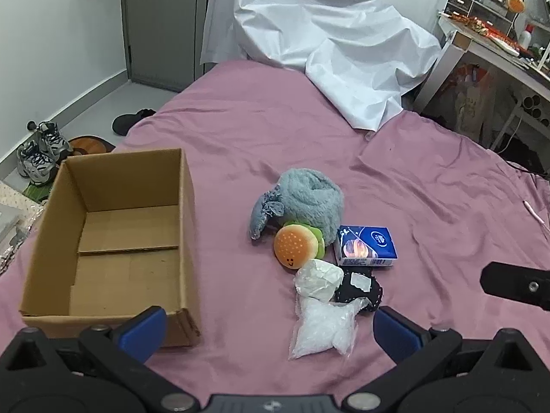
- From the viewpoint of someone looking back toward the camera, is the blue tissue pack on their right or left?
[A] right
[B] left
- B
- If a horizontal line sweeps up the photo from its bottom edge, which would it touch first, the white wad or the grey plush?
[A] the white wad
[B] the grey plush
- A
